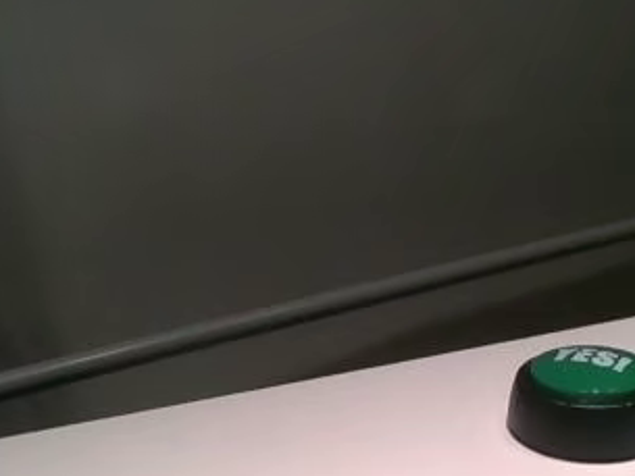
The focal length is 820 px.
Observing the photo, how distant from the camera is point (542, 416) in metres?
0.39

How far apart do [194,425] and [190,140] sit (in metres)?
0.45

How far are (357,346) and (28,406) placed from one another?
0.38 m

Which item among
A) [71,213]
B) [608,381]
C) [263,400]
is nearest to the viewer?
[608,381]

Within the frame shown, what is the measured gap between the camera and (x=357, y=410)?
0.47 m

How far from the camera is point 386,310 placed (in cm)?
98.6

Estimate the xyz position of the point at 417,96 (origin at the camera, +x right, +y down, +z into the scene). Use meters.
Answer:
(0.114, -0.158, 0.947)

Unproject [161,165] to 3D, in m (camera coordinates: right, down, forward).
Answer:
(-0.158, -0.072, 0.857)

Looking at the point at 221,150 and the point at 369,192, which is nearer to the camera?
the point at 221,150

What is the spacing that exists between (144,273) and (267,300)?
142mm

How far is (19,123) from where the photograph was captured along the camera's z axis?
803 mm

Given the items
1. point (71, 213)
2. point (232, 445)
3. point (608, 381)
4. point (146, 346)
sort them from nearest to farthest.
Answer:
1. point (608, 381)
2. point (232, 445)
3. point (146, 346)
4. point (71, 213)

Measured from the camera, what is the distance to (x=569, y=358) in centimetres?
41.9

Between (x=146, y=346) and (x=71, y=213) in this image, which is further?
(x=71, y=213)

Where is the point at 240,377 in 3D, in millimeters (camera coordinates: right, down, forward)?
(-88, 161, 933)

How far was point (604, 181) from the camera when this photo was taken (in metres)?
1.07

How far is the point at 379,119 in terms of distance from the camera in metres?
0.94

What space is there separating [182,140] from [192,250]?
0.381 ft

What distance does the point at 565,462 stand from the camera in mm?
390

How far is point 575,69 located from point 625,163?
15.3 cm

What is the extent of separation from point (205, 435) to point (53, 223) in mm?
441

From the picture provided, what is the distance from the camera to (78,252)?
2.773 feet

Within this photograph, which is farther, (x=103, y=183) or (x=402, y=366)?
(x=103, y=183)
